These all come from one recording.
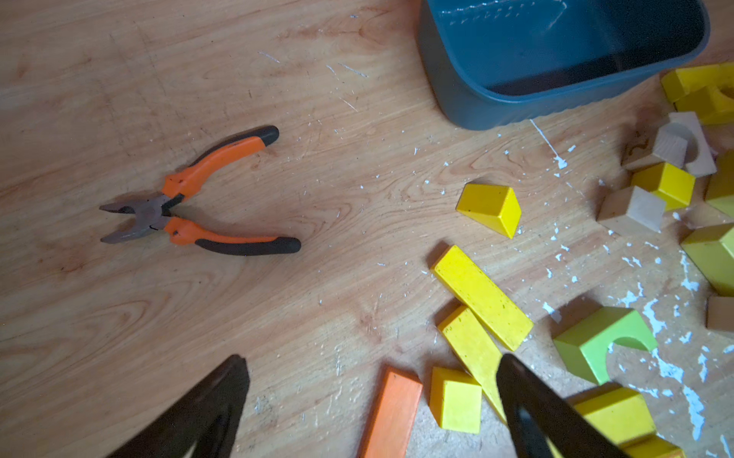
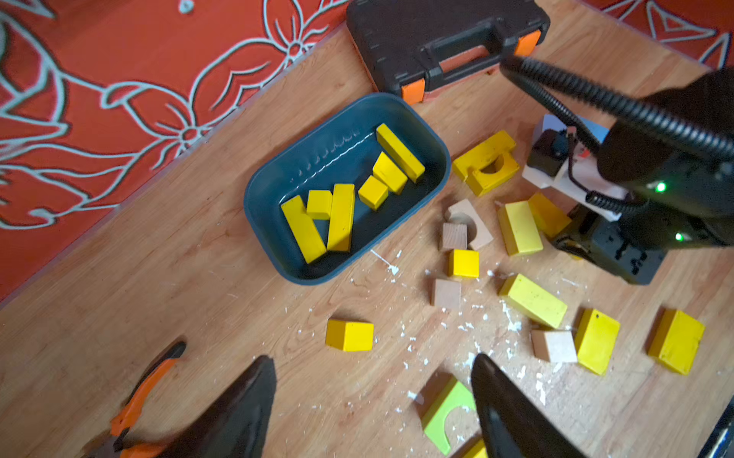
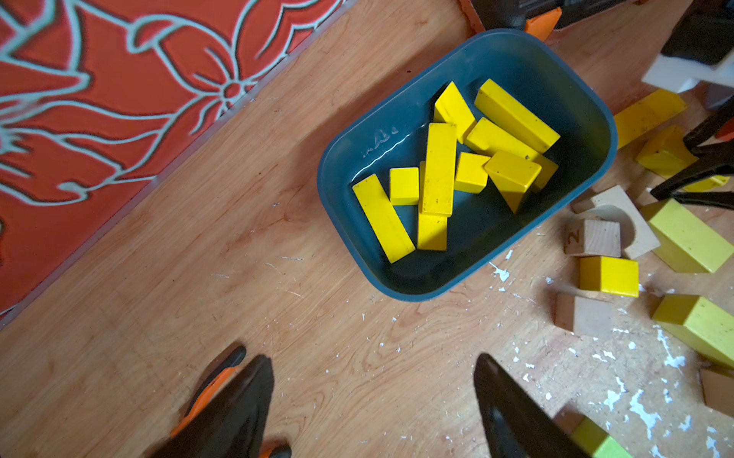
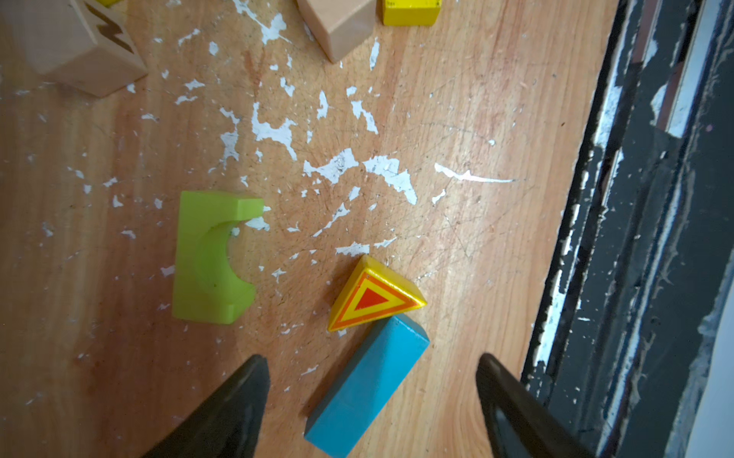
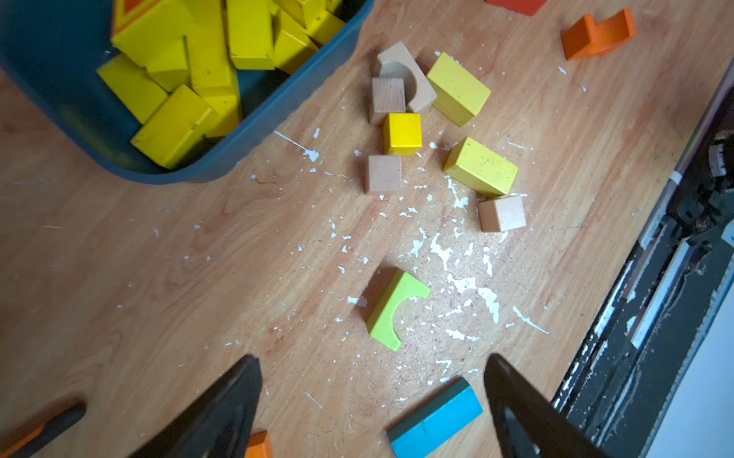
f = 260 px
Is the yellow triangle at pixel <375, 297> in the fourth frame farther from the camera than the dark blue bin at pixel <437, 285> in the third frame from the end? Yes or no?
No.
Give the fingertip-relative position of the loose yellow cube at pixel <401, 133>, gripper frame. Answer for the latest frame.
0.028 meters right / 0.050 meters up / 0.178 meters forward.
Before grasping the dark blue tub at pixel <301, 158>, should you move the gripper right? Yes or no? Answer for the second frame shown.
No.
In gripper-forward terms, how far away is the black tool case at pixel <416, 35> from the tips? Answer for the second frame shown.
About 0.389 meters.
